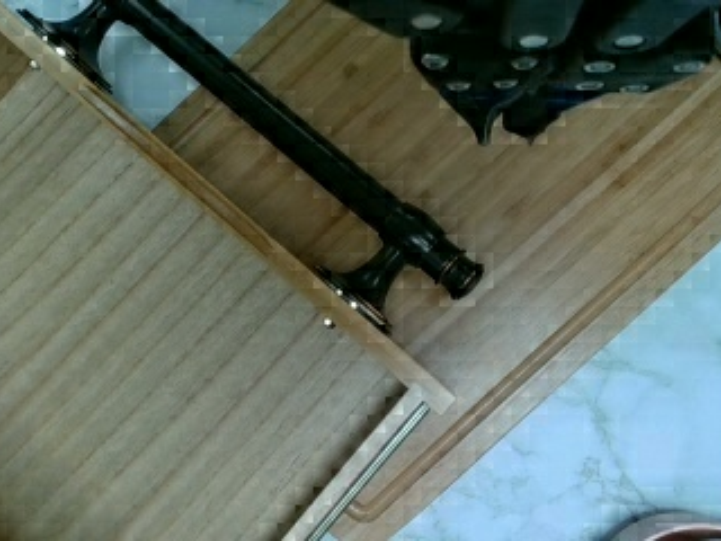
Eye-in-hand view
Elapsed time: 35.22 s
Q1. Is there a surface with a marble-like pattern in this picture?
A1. Yes, a pale surface with marble-like veining is visible.

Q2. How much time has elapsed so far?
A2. The elapsed time is 35.22 s.

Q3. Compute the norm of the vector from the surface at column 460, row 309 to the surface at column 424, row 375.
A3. Approximately 100 mm.

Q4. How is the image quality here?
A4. Low resolution with blocky compression artifacts

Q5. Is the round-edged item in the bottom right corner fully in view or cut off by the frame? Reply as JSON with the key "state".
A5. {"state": "cut off by the frame"}

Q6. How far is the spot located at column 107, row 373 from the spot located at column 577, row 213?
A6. Approximately 307 mm.

